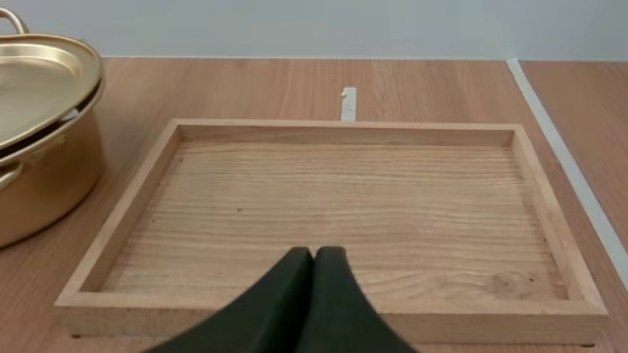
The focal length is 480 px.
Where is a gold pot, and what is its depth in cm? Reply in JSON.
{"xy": [40, 83], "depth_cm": 29.4}
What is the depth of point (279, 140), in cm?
34.7
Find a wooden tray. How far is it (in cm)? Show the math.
Position in the image: (446, 217)
Edges: (102, 227), (571, 235)
Apparent size = sqrt((571 - 102)^2 + (235 - 227)^2) = 469 px
True size ≈ 25.7 cm
Distance = focal length * true size / apparent size = 480 * 25.7 / 469 = 26.3 cm
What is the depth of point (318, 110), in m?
0.402
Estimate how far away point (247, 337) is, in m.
0.068
